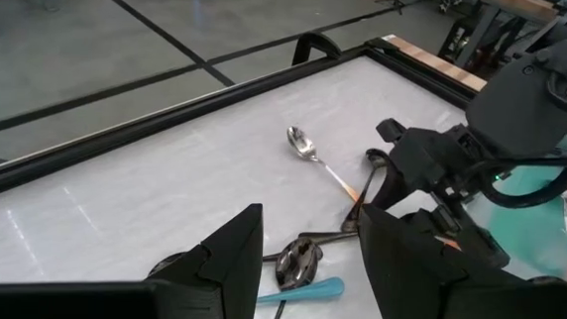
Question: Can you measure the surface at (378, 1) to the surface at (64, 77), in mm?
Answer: 3436

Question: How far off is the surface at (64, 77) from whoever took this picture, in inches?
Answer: 73.0

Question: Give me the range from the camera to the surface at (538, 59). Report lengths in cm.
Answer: 20.7

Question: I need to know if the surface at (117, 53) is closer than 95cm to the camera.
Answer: no

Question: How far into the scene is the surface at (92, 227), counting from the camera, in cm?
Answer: 31.3

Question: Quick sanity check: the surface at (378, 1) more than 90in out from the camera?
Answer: yes

